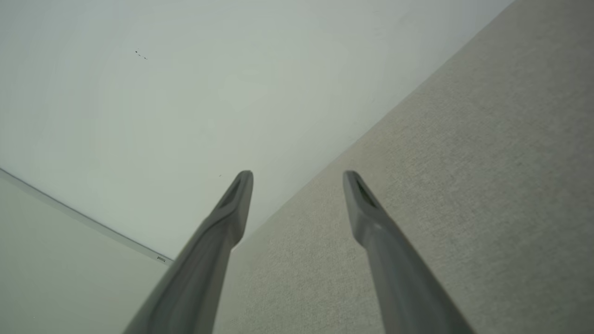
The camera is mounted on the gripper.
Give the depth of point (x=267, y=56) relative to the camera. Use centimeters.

~54.2 cm

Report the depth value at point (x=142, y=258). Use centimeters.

~99.0 cm

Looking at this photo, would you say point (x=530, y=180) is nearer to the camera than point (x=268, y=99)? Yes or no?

Yes

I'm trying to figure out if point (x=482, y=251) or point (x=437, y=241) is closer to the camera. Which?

Point (x=482, y=251)

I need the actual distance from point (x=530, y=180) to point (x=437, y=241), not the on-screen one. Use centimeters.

~8.3 cm

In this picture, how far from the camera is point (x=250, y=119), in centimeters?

~63.4 cm

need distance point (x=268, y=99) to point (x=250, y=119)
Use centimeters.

~7.9 cm

